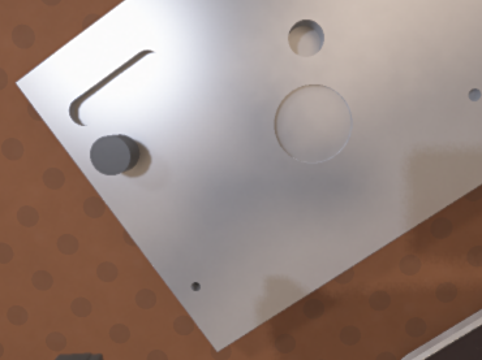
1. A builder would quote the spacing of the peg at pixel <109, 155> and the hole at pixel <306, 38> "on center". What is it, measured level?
approximately 8.8 cm
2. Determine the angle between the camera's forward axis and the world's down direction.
approximately 8 deg
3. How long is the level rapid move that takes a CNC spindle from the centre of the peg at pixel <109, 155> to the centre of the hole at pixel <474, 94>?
approximately 14.5 cm
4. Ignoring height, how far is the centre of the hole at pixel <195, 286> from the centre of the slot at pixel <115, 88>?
approximately 8.9 cm
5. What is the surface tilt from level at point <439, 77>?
approximately 0 deg
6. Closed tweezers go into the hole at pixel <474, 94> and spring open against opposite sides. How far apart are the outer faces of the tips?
approximately 0.5 cm
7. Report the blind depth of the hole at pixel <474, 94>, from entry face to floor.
approximately 0.5 cm
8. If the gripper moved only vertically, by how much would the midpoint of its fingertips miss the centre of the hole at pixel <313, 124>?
approximately 4.9 cm
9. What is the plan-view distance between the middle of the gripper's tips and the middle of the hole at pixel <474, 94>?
approximately 9.5 cm
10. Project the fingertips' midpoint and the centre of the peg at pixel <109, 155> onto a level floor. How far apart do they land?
approximately 7.8 cm
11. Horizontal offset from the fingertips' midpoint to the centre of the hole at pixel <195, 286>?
approximately 4.5 cm
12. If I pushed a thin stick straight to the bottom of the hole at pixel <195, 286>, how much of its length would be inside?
approximately 0.7 cm
